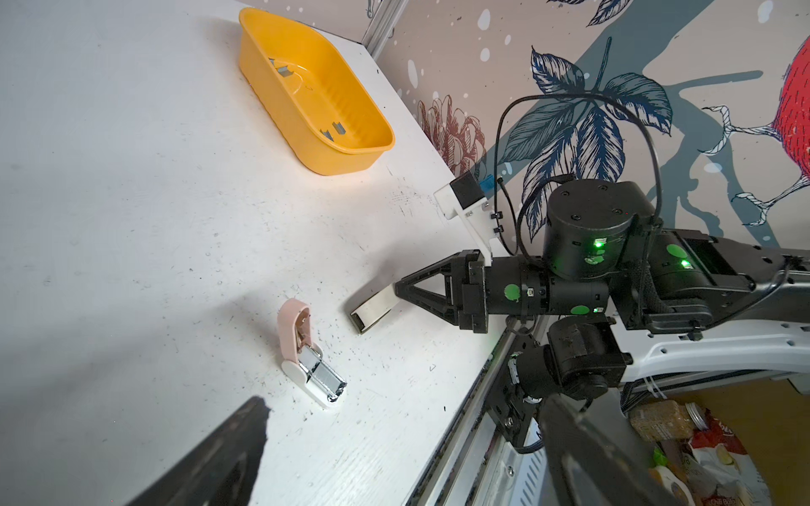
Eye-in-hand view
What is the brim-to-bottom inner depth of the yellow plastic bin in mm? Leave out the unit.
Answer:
62
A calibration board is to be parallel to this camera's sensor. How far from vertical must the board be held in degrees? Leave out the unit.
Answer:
40
